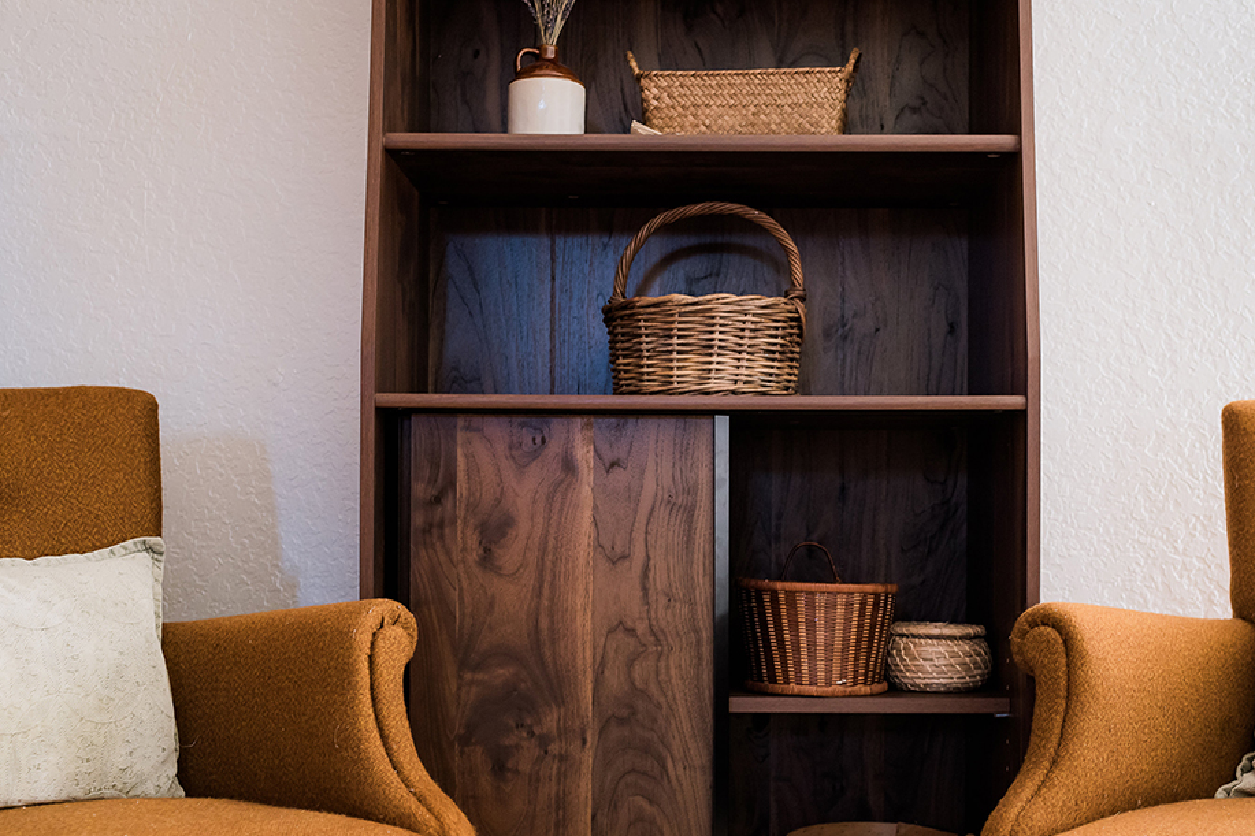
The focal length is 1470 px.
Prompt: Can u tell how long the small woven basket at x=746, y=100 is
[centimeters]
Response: 29

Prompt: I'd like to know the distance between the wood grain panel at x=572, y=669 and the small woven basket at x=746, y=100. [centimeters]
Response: 82

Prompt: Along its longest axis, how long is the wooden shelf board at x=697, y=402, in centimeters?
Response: 85

